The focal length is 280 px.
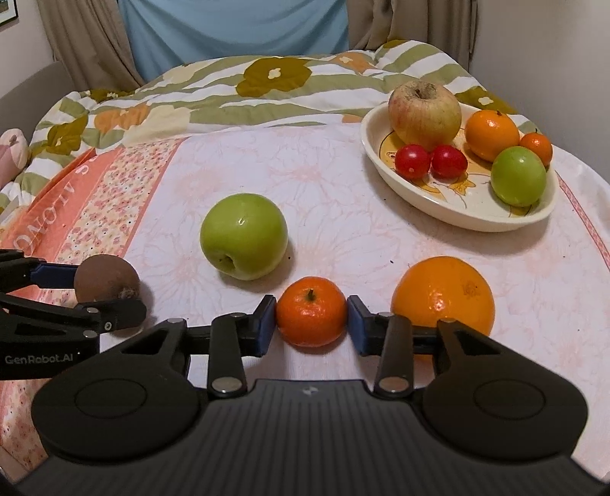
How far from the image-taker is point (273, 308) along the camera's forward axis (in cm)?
13.2

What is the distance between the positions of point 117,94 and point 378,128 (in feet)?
4.760

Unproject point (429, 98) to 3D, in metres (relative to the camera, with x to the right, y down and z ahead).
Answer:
(0.109, -0.126, 0.220)

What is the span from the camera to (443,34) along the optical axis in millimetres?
1007

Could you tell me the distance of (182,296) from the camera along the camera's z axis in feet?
0.593

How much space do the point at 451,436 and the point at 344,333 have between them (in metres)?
0.122

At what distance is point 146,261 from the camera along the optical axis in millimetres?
203

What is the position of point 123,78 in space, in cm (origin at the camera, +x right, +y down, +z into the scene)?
(-97.6, -82.8, 108.2)

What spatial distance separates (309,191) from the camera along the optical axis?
23.8cm

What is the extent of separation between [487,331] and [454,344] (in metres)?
0.067

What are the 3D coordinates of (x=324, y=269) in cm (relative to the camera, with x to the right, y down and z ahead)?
(1.0, 2.2, 18.8)

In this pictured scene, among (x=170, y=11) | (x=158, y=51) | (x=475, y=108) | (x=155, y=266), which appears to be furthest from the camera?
(x=158, y=51)

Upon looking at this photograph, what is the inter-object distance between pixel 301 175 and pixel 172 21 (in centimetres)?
147.4

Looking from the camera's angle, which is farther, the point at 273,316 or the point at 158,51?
the point at 158,51

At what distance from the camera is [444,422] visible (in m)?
0.042

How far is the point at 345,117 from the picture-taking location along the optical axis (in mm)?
665

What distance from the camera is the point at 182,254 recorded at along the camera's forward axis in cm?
20.4

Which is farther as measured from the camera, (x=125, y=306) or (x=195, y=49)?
(x=195, y=49)

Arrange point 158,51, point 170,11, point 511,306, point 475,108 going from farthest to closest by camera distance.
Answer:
1. point 158,51
2. point 170,11
3. point 475,108
4. point 511,306

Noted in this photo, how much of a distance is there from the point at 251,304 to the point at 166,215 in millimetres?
126

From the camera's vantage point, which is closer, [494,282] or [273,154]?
[494,282]

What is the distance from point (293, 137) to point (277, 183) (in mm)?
77

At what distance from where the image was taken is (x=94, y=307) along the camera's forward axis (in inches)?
4.52
